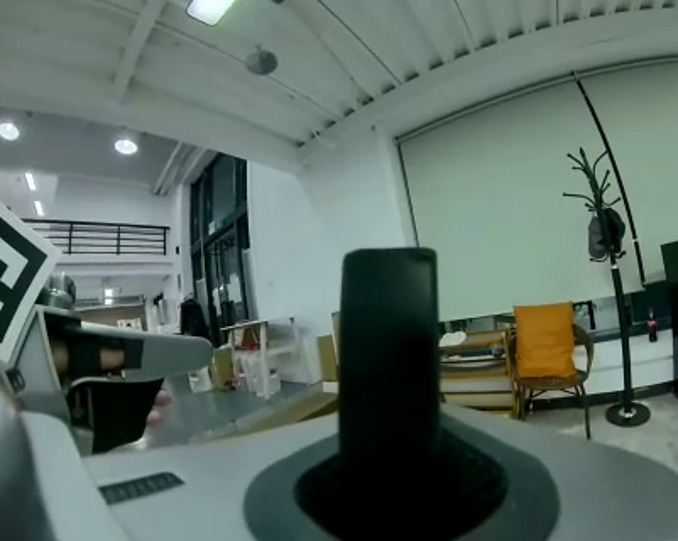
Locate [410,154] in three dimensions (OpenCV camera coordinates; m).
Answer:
(0.662, -1.163, 2.329)

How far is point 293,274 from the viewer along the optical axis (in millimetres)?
3168

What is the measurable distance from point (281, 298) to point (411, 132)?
8.110 feet

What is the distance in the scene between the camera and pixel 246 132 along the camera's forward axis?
2.45 m

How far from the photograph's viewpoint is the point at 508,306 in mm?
1696

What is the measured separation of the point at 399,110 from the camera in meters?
2.10

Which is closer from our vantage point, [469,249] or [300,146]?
[469,249]

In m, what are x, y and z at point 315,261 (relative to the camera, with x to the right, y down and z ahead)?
(-0.267, -0.103, 2.910)

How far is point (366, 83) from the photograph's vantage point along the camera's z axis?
6.726 ft

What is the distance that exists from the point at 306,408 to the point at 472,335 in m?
1.61

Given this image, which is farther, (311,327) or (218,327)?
(218,327)

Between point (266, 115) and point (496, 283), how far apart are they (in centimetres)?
264.2

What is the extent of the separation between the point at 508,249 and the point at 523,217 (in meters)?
0.29

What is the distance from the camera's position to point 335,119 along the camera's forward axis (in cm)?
252.6

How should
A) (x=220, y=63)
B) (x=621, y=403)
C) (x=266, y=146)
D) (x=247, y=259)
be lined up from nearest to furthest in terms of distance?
(x=621, y=403) → (x=220, y=63) → (x=266, y=146) → (x=247, y=259)

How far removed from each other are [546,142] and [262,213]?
3.49 meters

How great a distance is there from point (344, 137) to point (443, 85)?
113.5 centimetres

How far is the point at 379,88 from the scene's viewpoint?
83.63 inches

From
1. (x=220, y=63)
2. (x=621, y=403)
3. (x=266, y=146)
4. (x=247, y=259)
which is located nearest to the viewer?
(x=621, y=403)

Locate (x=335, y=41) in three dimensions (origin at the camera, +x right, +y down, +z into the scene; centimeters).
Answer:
(-12.7, -171.8, 158.2)

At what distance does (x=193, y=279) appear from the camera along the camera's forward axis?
252.62 inches

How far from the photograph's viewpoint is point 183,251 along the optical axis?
6.37 metres

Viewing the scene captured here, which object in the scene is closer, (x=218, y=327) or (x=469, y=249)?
(x=469, y=249)
